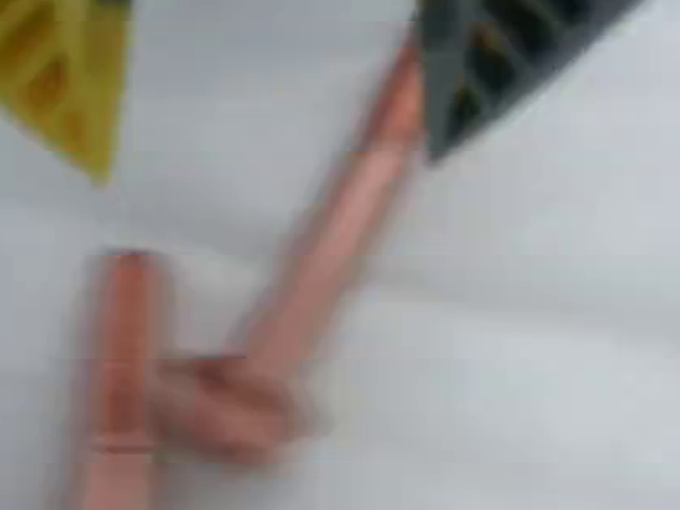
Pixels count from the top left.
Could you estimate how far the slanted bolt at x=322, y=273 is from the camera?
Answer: 18.8 cm
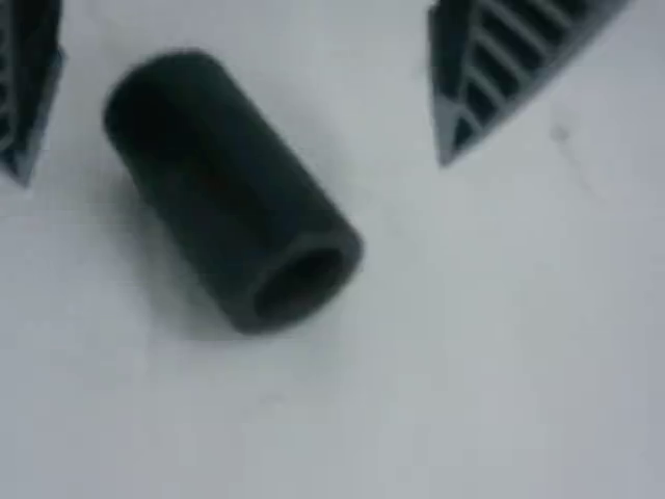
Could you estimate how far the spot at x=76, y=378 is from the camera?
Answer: 19.9 cm
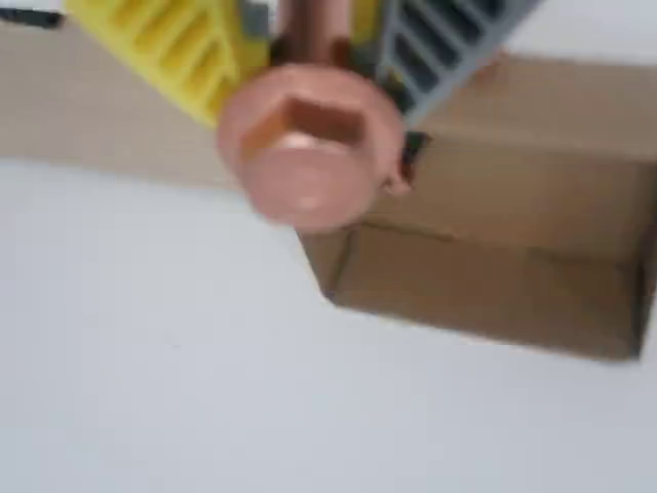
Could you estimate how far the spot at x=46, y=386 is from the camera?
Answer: 45.7 cm
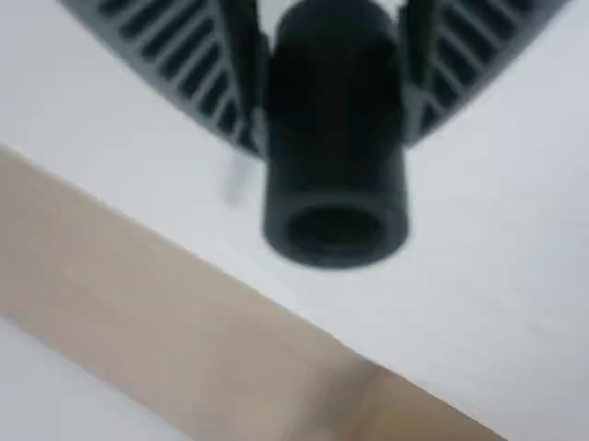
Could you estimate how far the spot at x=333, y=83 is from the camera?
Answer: 8.0 cm
